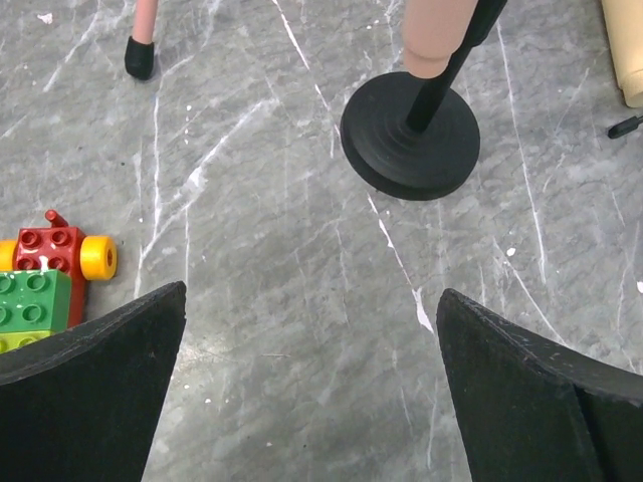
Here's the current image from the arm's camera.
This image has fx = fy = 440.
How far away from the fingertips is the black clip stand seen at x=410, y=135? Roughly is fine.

21cm.

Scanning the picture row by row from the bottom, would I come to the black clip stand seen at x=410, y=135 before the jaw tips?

No.

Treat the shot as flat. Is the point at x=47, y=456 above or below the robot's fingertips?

Below.

